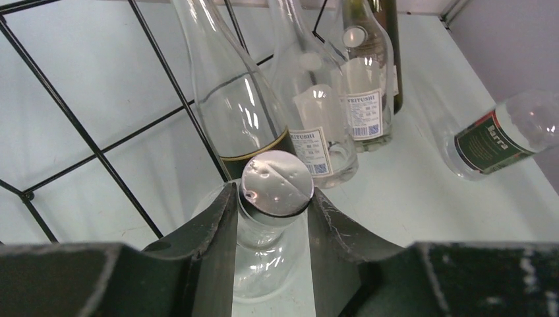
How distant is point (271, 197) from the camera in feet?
0.397

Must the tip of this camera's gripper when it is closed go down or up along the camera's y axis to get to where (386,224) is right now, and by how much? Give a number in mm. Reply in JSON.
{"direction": "down", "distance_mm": 78}

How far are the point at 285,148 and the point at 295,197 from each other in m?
0.168

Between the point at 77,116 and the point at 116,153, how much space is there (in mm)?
76

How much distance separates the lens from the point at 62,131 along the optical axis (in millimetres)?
356

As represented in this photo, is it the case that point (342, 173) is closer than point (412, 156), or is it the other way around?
point (342, 173)

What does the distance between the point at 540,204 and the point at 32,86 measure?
0.836 meters

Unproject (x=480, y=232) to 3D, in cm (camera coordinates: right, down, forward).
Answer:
(32.0, 11.7, 45.1)

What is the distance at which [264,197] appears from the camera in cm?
12.1

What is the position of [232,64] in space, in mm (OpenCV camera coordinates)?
(-44, -85, 255)

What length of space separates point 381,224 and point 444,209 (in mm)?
125

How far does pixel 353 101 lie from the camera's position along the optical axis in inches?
13.95

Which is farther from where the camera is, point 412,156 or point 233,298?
point 412,156

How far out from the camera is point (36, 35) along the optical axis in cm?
40.7

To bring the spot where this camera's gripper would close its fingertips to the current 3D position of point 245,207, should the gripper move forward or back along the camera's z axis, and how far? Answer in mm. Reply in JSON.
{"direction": "back", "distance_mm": 26}

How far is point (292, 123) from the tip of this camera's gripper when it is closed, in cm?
17.4

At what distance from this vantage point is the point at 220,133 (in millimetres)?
271

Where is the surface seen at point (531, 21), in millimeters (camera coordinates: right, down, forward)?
(539, -296, 607)

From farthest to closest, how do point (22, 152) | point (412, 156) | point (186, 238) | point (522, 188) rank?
point (522, 188), point (412, 156), point (22, 152), point (186, 238)

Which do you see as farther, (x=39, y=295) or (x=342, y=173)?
(x=342, y=173)

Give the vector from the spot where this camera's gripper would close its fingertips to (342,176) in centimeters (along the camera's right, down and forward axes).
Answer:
(7.8, 0.3, 20.3)

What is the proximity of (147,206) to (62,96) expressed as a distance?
0.196 meters

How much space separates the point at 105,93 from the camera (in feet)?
1.295

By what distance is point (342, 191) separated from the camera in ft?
1.380

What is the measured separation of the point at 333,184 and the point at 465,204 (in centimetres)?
27.1

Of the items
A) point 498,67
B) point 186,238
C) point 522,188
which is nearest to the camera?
point 186,238

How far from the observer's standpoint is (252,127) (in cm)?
27.0
